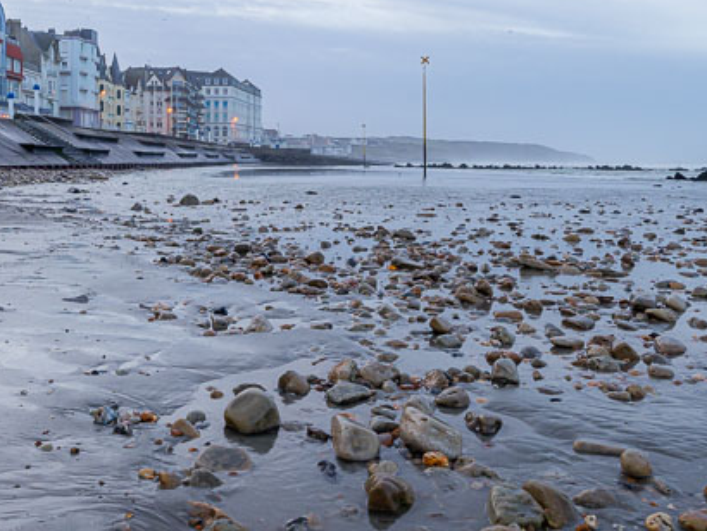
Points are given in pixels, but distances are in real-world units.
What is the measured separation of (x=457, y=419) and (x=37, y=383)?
305cm

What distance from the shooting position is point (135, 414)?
4.81m

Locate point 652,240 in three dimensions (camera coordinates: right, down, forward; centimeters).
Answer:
(687, -68, 1762)

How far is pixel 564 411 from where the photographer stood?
5.47m

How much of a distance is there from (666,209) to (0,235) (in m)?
25.3

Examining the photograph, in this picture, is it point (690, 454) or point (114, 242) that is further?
point (114, 242)

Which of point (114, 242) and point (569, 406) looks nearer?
point (569, 406)

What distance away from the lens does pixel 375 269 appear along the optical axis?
11627 mm

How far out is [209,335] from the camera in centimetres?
707

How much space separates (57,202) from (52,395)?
19333 mm

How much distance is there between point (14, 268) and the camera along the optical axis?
32.0 feet

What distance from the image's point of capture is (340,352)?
6.75 m

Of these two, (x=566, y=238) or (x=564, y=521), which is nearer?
(x=564, y=521)

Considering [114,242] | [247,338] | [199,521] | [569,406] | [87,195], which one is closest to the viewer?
[199,521]

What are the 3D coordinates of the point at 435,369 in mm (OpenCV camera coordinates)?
(641, 837, 6180)

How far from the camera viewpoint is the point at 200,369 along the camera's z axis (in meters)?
5.97

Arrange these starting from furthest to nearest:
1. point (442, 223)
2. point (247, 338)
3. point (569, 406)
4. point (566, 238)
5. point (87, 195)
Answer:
point (87, 195) → point (442, 223) → point (566, 238) → point (247, 338) → point (569, 406)

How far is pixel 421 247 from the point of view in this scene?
14584mm

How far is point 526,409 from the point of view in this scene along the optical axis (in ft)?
17.9

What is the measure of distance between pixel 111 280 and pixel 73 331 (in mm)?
2895

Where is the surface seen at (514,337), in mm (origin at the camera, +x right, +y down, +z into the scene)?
(1572, 682, 7535)

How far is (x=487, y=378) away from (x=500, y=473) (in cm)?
181

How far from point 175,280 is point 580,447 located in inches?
257
